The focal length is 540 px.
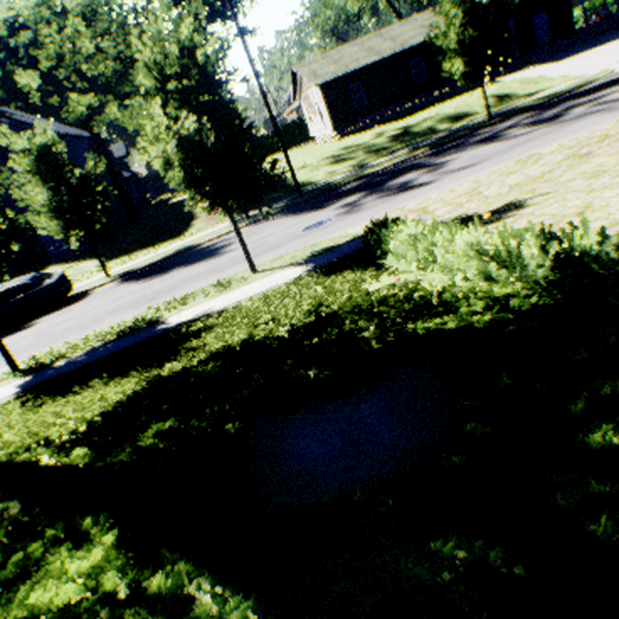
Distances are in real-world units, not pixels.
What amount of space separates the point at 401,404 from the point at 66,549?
8.83 ft

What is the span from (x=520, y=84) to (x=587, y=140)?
19.5 metres

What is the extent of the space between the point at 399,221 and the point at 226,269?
24.5ft

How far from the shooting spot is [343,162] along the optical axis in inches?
1217

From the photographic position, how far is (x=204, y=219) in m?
30.8

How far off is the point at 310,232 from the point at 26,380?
30.6 ft

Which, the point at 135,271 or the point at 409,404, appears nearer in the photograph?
the point at 409,404

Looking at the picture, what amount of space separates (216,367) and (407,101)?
39.9 meters

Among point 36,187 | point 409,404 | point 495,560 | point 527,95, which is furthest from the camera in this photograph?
point 527,95

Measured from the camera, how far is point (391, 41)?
4225cm

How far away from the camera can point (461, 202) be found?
13773mm

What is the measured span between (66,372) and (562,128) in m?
16.6

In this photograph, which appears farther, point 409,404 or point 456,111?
point 456,111

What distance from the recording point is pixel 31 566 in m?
3.85

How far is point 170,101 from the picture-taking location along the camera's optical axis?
11982mm

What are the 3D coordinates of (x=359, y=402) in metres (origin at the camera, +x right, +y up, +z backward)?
(0.40, -0.76, -4.38)

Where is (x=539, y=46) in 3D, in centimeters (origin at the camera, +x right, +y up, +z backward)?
(1764, 2024, -4289)

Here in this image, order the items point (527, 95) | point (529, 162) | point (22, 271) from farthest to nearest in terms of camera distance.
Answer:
point (22, 271) → point (527, 95) → point (529, 162)

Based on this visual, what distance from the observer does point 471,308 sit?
5481mm

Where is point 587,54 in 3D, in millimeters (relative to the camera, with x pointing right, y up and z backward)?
(16777, 15354, -33700)

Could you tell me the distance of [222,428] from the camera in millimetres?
4992

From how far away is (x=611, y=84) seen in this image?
2266 cm

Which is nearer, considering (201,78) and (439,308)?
(439,308)
